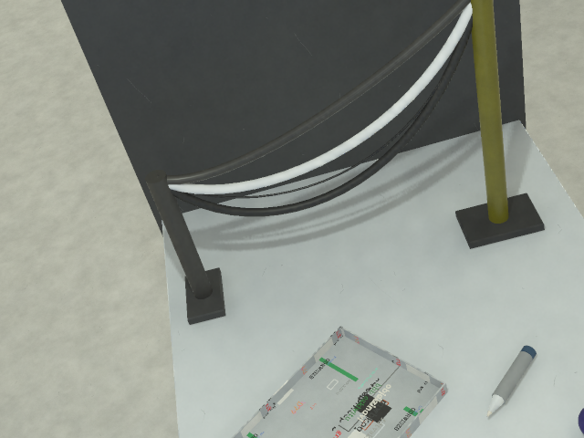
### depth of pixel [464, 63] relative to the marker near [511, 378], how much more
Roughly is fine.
approx. 31 cm

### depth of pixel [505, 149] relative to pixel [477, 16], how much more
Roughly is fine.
approx. 37 cm

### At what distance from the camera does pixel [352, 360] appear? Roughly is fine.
approx. 120 cm

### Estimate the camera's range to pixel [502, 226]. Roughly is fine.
approx. 131 cm

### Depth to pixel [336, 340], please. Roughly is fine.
approx. 124 cm

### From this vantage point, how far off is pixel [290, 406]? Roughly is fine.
approx. 117 cm

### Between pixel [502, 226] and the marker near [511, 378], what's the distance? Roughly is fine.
approx. 28 cm

